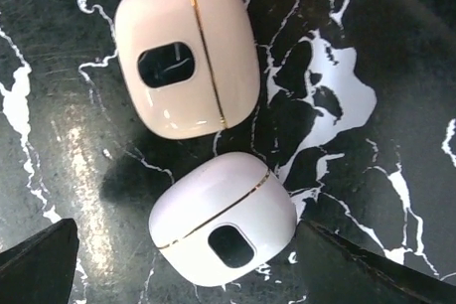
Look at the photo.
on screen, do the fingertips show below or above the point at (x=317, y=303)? Above.
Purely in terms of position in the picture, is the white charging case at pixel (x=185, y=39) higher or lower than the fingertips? Higher.
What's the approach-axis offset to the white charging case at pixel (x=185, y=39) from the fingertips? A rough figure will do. About 0.03 m.
